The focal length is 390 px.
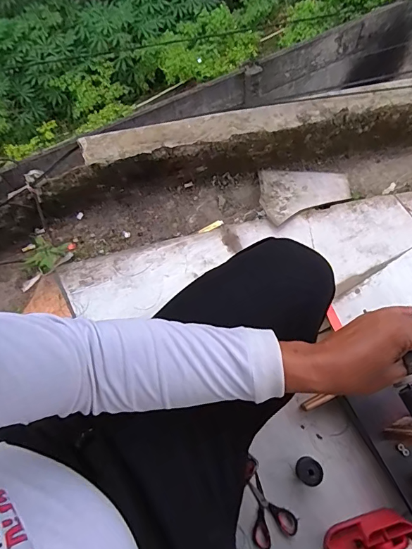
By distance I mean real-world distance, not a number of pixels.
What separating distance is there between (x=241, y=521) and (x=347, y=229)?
2.122 ft

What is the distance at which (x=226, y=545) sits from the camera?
0.475m

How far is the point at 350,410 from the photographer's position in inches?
31.09

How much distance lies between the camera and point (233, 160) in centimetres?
96.7

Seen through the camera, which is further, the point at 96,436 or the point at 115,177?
the point at 115,177

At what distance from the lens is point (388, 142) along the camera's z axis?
99.9 cm

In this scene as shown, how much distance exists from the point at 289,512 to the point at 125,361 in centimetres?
54.2

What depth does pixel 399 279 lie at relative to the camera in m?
0.868

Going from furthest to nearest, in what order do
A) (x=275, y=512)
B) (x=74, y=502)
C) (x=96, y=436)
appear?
(x=275, y=512) > (x=96, y=436) > (x=74, y=502)

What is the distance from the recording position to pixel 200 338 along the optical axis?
0.430m

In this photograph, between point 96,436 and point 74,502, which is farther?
point 96,436

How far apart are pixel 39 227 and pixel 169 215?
13.10 inches

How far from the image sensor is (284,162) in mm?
1006

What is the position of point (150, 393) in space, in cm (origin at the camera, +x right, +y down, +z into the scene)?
(-5.6, 12.0, 41.4)

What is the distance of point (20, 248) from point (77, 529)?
78.2 centimetres

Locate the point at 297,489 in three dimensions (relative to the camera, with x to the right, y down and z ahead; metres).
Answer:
(0.174, 0.403, 0.764)

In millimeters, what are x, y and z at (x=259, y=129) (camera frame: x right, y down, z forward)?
(128, -346, 905)

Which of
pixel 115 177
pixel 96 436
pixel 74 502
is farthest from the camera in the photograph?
pixel 115 177

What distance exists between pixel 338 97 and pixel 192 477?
2.795 feet

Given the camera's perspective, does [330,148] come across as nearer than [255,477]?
No

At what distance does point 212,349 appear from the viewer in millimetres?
421

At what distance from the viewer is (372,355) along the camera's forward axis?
1.310ft

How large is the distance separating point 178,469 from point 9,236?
2.418 ft
